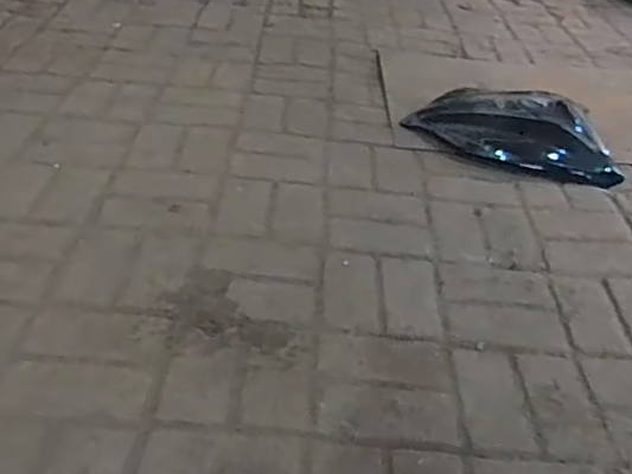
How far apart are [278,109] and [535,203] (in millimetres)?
645

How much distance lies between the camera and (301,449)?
34.94 inches

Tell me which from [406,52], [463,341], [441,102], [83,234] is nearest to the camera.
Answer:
[463,341]

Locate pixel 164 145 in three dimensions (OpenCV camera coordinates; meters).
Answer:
(-0.333, -0.203, 1.508)

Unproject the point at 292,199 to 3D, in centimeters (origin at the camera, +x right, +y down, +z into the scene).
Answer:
(-4.7, -7.6, 137.2)

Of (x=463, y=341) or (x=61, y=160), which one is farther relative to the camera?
(x=61, y=160)

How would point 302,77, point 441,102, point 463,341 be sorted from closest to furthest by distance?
point 463,341
point 441,102
point 302,77

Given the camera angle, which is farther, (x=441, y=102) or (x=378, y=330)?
(x=441, y=102)

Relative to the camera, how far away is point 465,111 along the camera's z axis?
1.662 metres

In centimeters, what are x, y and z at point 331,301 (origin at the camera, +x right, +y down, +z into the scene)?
(2.6, 10.6, 114.3)

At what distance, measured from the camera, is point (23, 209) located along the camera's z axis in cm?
127.7

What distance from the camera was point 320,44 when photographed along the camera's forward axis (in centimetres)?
210.4

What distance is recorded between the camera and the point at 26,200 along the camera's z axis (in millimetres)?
1300

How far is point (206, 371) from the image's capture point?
991mm

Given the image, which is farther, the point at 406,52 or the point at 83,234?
the point at 406,52

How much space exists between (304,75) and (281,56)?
166 millimetres

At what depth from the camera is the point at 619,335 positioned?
111.4 centimetres

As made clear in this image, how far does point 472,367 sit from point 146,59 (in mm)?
1261

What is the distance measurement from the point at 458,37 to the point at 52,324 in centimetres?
167.3

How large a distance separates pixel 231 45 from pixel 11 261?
110.4 cm

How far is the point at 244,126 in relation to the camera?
1592 millimetres

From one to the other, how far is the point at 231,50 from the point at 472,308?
3.928ft

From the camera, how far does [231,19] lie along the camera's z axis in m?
2.202
